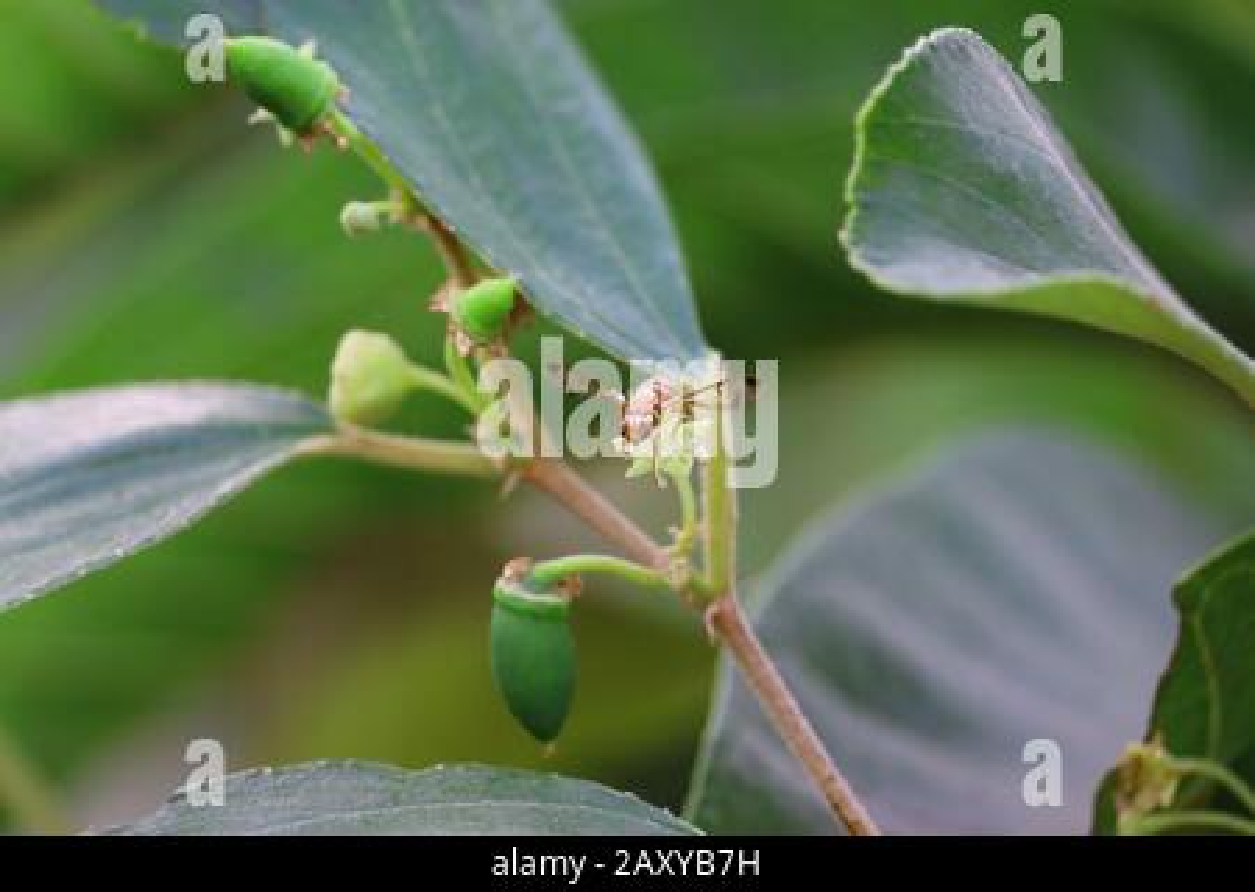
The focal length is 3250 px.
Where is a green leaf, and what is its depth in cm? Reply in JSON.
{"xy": [411, 806], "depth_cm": 22.3}
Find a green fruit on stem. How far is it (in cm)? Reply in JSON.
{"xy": [534, 656], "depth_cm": 23.4}
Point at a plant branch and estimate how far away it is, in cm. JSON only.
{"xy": [628, 528], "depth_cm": 24.1}
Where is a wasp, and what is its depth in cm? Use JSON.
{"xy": [659, 411], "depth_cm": 23.5}
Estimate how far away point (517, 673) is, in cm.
23.4
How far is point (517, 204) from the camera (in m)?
0.264
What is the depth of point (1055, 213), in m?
0.219
